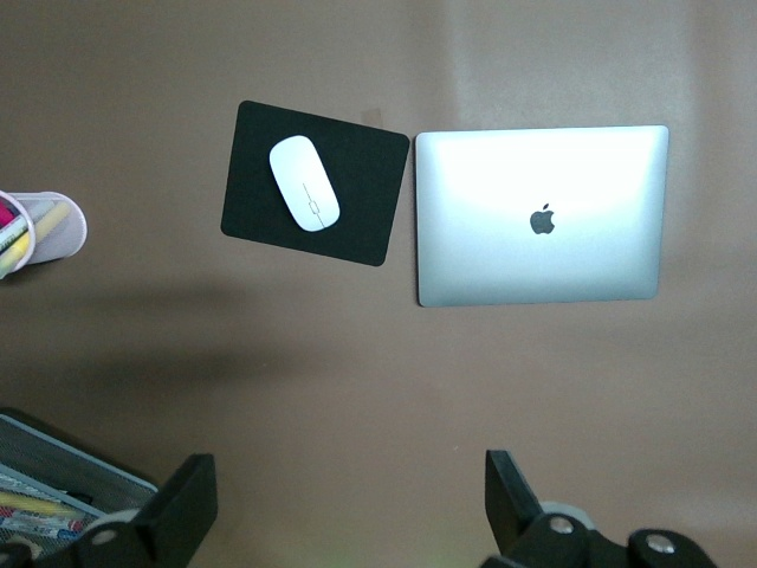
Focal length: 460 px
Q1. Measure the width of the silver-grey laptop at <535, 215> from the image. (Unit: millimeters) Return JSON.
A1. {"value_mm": 207}

